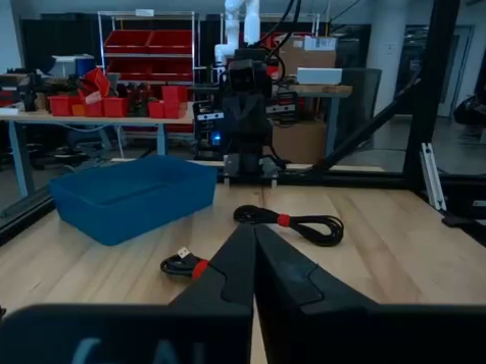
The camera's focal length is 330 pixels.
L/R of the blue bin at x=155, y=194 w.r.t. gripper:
left
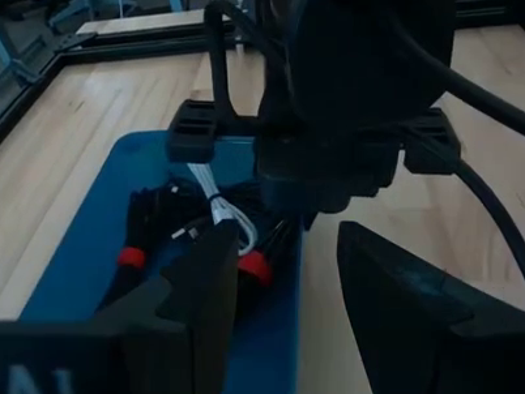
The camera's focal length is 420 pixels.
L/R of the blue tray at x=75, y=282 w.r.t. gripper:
left
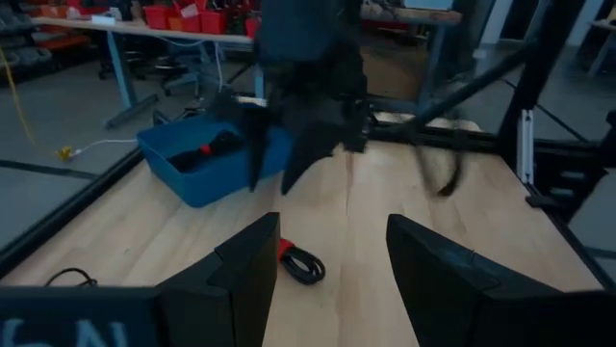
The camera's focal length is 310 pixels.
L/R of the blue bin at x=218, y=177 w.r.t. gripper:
left
